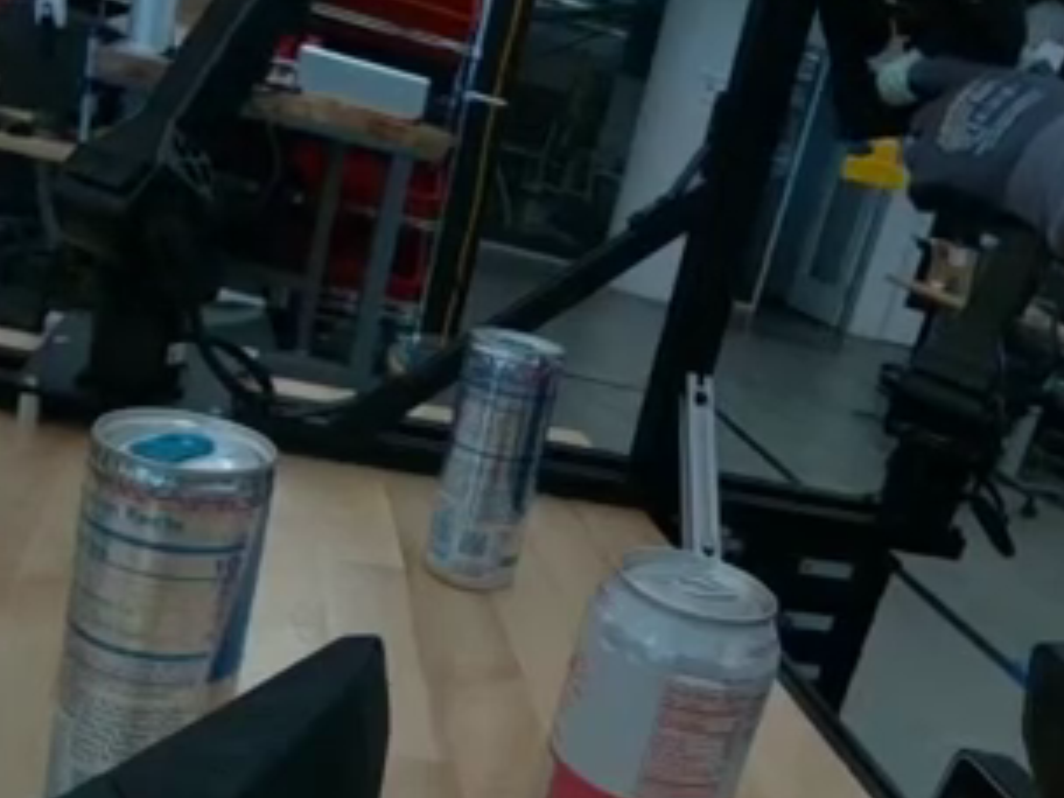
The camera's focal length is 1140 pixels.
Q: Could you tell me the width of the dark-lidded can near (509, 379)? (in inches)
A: 1.9 in.
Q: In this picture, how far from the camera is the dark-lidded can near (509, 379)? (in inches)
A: 23.6 in.
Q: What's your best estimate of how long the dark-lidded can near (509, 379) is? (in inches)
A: 5.6 in.
